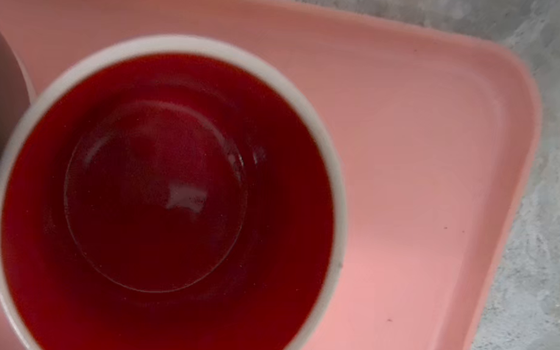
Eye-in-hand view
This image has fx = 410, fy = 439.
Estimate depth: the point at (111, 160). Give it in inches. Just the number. 6.0
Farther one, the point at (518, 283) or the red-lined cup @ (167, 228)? point at (518, 283)
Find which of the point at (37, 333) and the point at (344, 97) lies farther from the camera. point at (344, 97)
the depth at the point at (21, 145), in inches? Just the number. 3.1
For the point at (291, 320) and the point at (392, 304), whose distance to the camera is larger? point at (392, 304)
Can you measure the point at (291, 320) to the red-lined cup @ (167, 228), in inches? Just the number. 2.9
